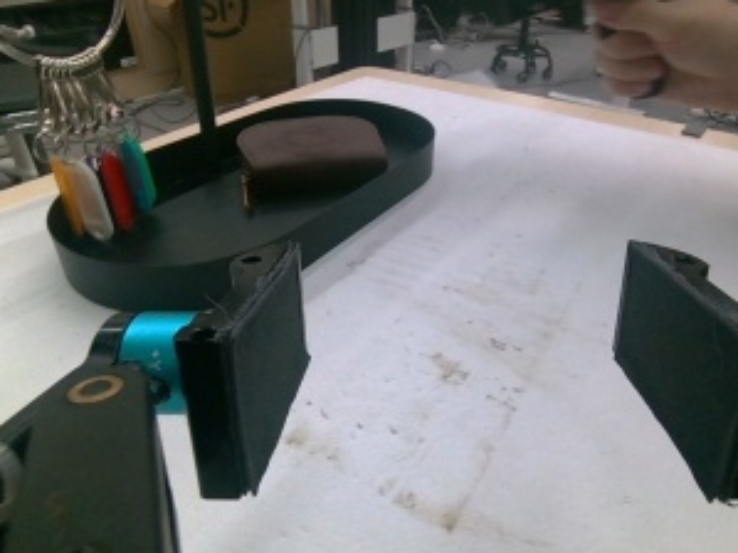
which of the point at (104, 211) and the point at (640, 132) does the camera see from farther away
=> The point at (640, 132)
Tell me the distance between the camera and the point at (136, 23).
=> 2.466 m
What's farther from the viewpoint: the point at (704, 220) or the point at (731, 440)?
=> The point at (704, 220)
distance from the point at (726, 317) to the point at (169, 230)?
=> 0.336 m
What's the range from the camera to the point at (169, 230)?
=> 0.355 m
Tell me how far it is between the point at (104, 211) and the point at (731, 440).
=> 0.324 m
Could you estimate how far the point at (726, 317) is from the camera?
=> 0.073 m
